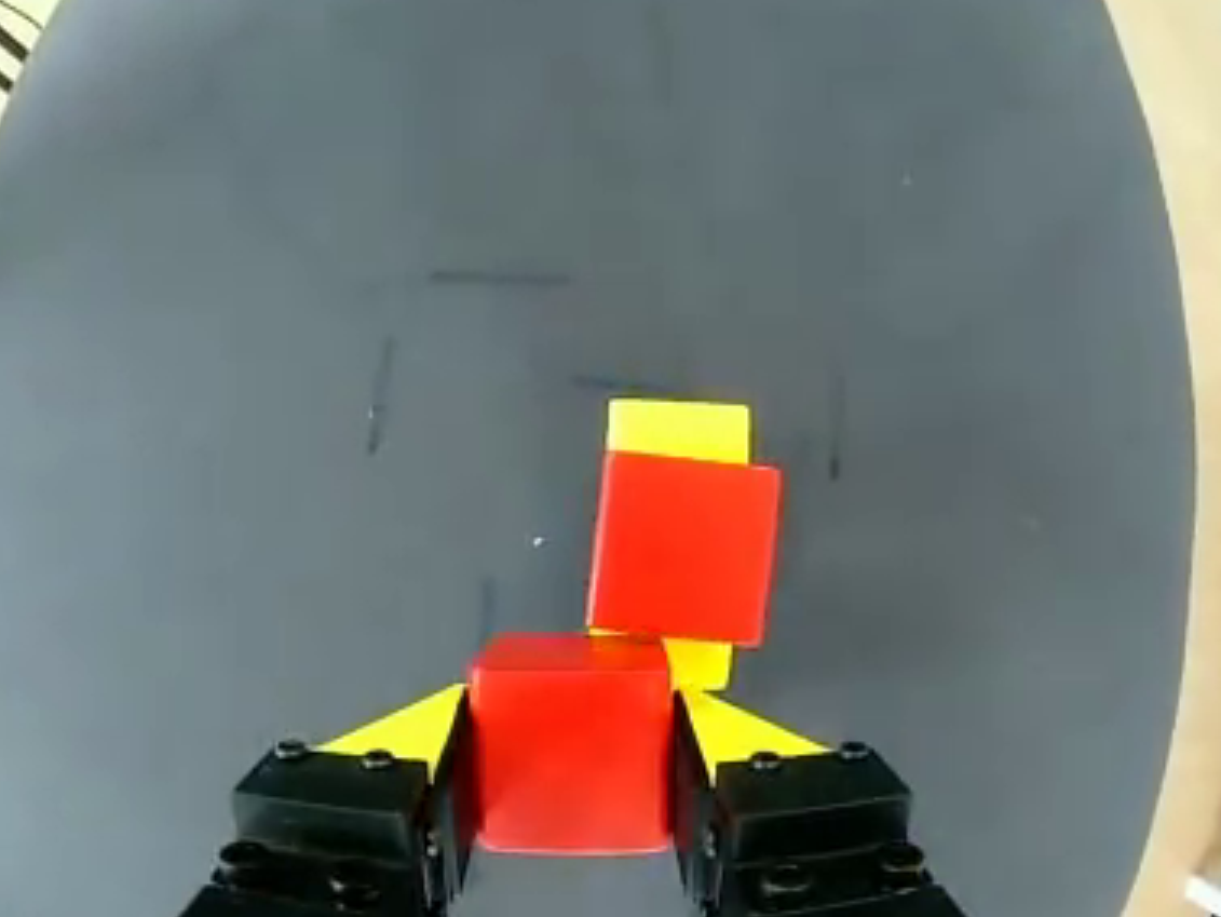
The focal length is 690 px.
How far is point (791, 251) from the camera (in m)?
0.240
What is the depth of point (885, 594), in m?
0.222
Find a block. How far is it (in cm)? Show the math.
Pixel: (688, 526)
Edges: (598, 540), (772, 558)
Size in pixels = √((772 − 598)² + (558 − 540)²) = 175 px
True size ≈ 2.9 cm
Distance = focal length × true size / size in pixels = 690 × 2.9 / 175 = 11.4 cm
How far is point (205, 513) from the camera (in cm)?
23.8
